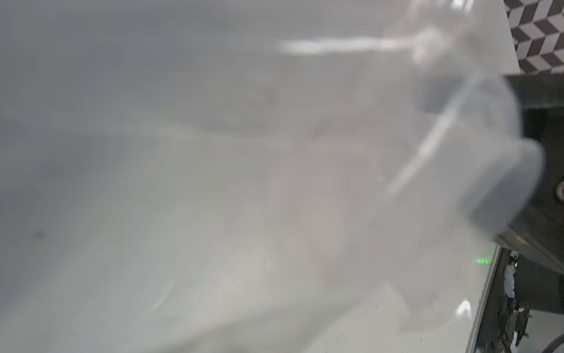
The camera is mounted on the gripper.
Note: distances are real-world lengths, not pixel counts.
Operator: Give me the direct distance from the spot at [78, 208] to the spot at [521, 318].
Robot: They're about 46.8 cm apart.
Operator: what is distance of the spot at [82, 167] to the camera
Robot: 14.5 cm or so.
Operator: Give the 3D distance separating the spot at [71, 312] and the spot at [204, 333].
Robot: Around 4.9 cm.
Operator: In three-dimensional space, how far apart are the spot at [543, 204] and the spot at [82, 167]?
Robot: About 15.7 cm apart.
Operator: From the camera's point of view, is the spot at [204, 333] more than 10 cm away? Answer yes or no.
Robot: Yes
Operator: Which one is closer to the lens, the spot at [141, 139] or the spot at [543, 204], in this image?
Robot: The spot at [543, 204] is nearer.
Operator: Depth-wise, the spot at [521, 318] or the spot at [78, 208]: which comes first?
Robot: Closer: the spot at [78, 208]
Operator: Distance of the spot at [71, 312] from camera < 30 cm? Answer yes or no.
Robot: Yes
